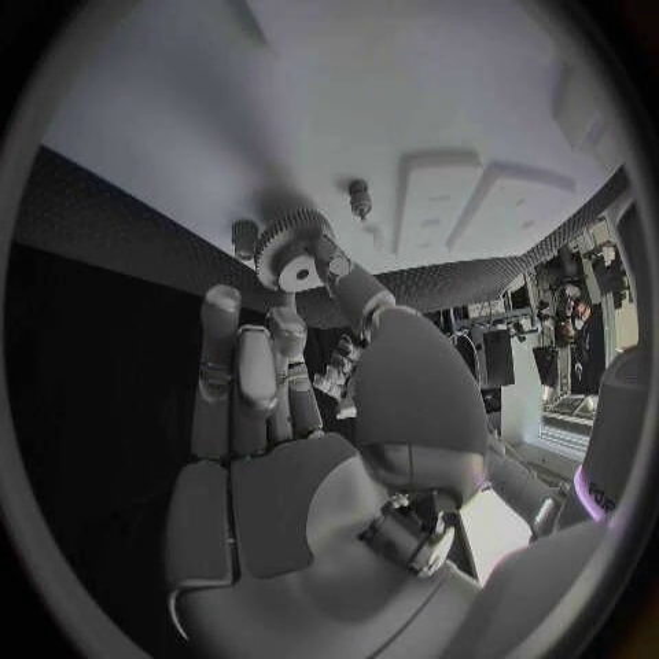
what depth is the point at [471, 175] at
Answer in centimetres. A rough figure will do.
8
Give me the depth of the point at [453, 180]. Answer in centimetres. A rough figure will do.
9
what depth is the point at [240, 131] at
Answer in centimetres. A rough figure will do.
6
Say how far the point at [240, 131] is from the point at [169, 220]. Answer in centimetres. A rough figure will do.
9
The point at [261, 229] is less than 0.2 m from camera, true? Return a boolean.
True
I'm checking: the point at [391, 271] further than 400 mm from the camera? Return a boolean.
False
